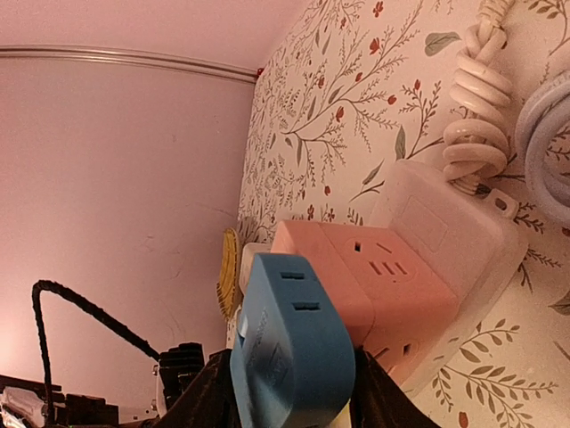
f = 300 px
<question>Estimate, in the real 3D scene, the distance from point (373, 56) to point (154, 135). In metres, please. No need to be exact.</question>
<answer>Roughly 0.60 metres</answer>
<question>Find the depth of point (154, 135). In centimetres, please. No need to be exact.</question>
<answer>Roughly 68 centimetres</answer>
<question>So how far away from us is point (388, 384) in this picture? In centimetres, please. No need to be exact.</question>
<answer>Roughly 7 centimetres</answer>
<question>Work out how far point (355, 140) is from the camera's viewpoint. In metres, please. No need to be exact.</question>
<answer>Roughly 0.25 metres</answer>
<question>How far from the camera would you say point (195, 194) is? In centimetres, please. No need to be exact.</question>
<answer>Roughly 71 centimetres</answer>
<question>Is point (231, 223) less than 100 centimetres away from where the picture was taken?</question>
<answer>Yes</answer>
